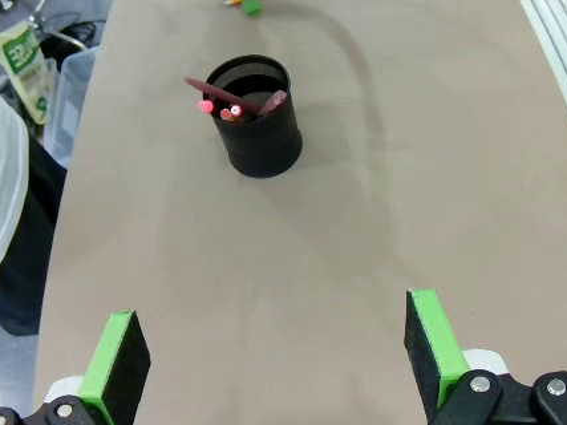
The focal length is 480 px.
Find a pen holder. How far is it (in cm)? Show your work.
Pixel: (263, 144)
Edge pixels: (242, 56), (268, 177)
Span in pixels = √((268 − 242)² + (177 − 56)²) = 124 px
True span ≈ 12.6 cm
Depth = focal length × true span ÷ span in pixels = 480 × 12.6 ÷ 124 = 48.8 cm
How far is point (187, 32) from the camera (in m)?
0.641
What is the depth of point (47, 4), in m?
2.325
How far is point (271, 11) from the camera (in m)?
0.632
